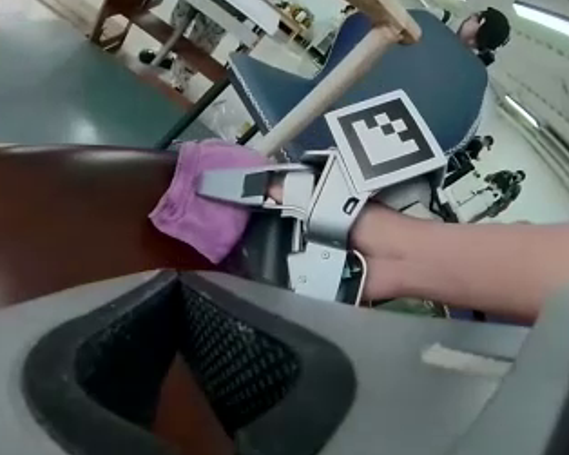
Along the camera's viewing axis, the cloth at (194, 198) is 23.3 centimeters out.
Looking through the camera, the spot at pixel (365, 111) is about 20.1 centimeters away.
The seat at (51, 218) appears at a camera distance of 15.5 centimeters.
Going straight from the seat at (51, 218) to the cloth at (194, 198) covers 12.1 centimeters.
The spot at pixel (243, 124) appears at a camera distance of 125.5 centimeters.
